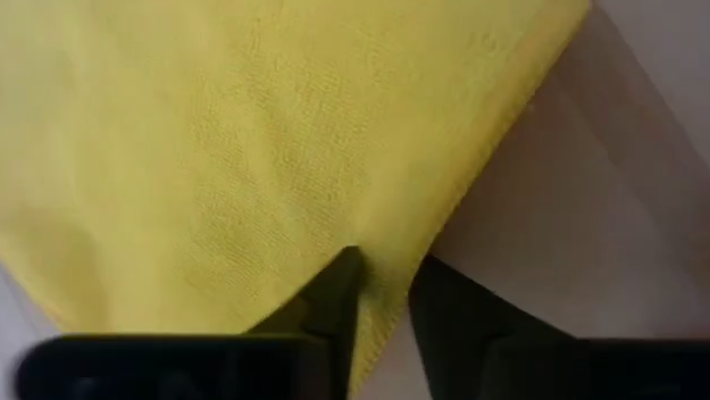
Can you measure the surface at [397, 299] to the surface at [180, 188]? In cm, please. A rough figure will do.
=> 8 cm
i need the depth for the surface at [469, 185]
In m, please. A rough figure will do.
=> 0.09 m
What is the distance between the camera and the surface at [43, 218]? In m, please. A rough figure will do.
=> 0.16 m
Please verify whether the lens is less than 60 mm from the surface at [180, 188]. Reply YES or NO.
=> NO
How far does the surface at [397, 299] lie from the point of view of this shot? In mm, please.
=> 102 mm
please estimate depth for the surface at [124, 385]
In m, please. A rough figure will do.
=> 0.03 m
